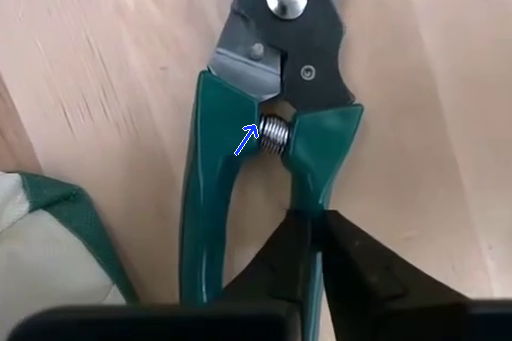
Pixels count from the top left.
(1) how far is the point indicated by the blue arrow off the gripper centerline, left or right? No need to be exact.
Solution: left by 2 cm
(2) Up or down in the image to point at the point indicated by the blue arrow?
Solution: up
